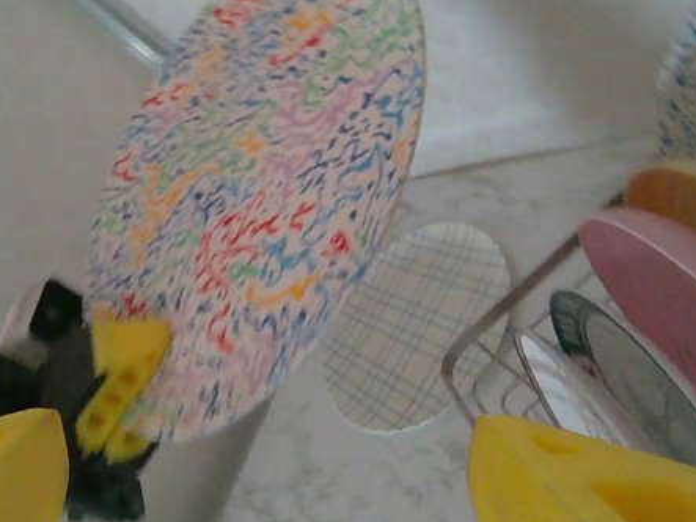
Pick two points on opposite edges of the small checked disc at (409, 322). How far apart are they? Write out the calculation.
Physical size ≈ 25.3 cm
Edge pixels: (356, 427), (461, 223)
Apparent size = √((461 - 356)² + (427 - 223)²) = 229 px
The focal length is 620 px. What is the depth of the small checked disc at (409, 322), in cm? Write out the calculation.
Distance from the camera = focal length · physical size / apparent size = 620 · 25.3 / 229 = 68.5 cm
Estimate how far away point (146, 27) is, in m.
0.818
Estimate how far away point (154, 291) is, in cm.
32.1
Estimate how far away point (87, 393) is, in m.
0.272
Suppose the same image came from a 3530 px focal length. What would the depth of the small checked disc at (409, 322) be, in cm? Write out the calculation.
Distance from the camera = focal length · physical size / apparent size = 3530 · 25.3 / 229 = 390.0 cm
